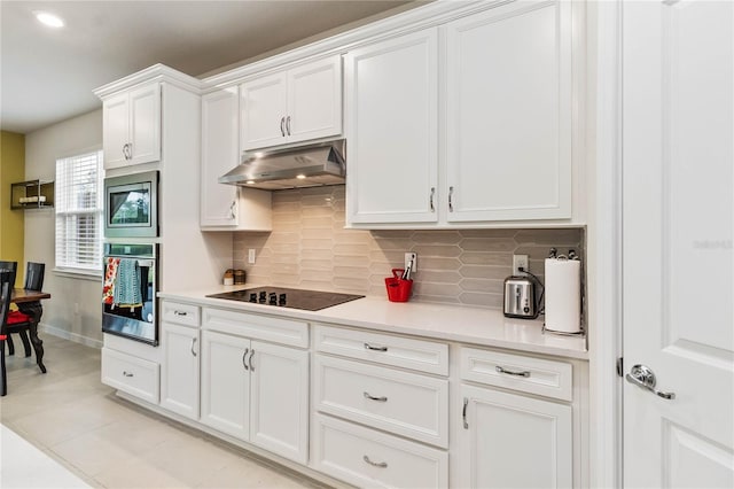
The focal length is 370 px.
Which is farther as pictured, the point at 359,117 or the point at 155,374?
the point at 155,374

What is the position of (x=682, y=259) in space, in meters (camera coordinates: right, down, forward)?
(0.85, 0.04, 1.01)

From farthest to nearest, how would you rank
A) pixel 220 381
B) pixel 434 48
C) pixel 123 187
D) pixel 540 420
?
pixel 123 187, pixel 220 381, pixel 434 48, pixel 540 420

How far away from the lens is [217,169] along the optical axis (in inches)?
108

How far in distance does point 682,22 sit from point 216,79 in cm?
265

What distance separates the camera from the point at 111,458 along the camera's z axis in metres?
2.21

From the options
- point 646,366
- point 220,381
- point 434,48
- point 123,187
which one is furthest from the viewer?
point 123,187

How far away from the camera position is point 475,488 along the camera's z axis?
1.52 m

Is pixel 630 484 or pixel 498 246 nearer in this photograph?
pixel 630 484

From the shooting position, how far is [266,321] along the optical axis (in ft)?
6.84

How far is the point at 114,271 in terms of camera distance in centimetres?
283

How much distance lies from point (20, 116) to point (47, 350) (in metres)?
2.88

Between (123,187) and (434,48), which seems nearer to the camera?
(434,48)

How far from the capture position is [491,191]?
1.76m

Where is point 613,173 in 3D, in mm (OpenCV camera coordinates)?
(765, -219, 1161)

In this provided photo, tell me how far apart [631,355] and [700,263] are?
1.10 feet

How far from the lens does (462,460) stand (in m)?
1.54

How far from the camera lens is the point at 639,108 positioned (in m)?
1.10

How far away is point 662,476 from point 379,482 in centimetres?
112

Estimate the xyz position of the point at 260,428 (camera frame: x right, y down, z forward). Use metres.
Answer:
(-0.60, 1.04, 2.11)

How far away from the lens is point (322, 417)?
189 cm

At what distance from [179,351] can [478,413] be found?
198 cm

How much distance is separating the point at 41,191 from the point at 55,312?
5.31 feet
